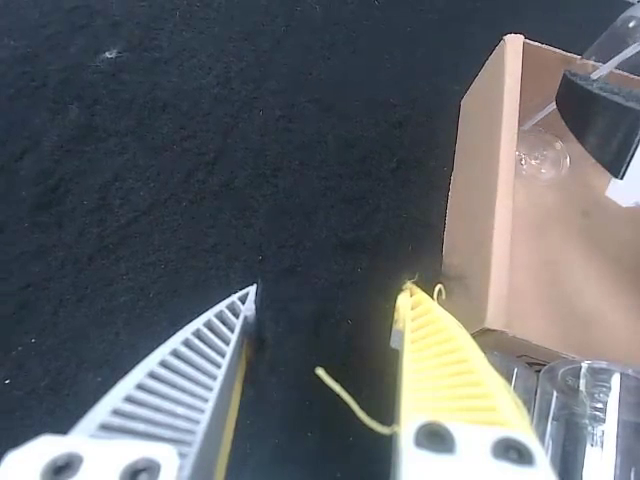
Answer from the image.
Prompt: Depth estimate for point (476, 200), please.
A: 205 mm B: 389 mm
Response: A

Prompt: From where this photo was taken, how far away is point (168, 113)?
A: 134 mm B: 244 mm
Response: B

Prompt: Checking: how far is point (493, 108) from my camera right now?
A: 220 mm B: 54 mm C: 109 mm D: 445 mm
Response: A

Prompt: Which of the two, point (456, 89) or point (576, 267), is further from the camera?
A: point (456, 89) B: point (576, 267)
Response: A

Prompt: How far does the camera sit from point (387, 81)?
A: 182 mm B: 280 mm C: 119 mm
Response: B

